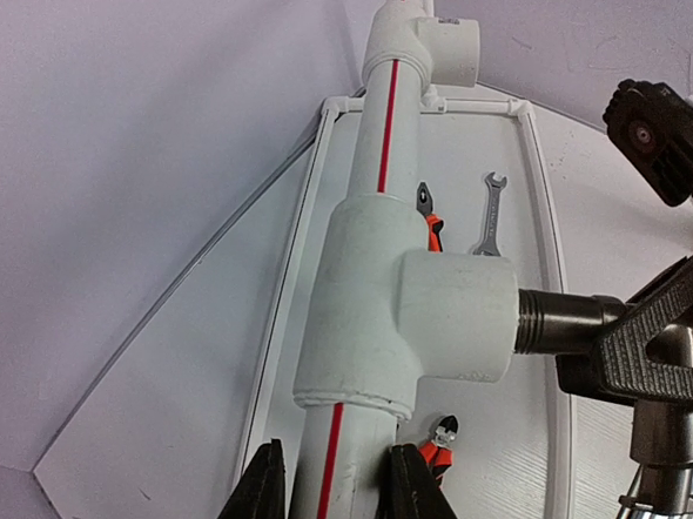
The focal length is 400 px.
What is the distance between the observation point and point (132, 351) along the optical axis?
0.552 meters

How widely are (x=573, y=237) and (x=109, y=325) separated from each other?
72.8 centimetres

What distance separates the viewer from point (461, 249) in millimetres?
563

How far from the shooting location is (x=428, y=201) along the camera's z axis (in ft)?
1.948

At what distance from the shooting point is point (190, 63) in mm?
471

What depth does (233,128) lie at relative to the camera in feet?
1.954

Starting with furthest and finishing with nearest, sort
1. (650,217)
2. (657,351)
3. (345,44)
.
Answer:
(345,44) → (650,217) → (657,351)

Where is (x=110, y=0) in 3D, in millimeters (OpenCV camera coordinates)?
(-264, -293, 330)

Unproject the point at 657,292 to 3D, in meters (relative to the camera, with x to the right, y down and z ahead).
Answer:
(0.093, 0.010, 0.094)

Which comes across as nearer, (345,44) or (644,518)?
(644,518)

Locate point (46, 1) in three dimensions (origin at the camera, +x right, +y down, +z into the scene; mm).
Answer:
(-308, -267, 270)

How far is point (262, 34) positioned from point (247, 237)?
32.9 cm

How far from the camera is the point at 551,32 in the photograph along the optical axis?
602 mm

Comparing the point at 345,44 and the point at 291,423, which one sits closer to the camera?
the point at 291,423

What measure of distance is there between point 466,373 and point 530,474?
40.5 cm

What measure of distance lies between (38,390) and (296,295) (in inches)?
16.93

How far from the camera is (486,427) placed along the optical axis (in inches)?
16.96

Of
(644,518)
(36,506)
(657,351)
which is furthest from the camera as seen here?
(36,506)

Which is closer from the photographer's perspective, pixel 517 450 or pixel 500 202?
pixel 517 450

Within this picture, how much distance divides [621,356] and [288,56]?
668mm

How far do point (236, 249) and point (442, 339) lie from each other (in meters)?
0.564

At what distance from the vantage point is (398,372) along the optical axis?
94 mm

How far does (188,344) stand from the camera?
0.547 m
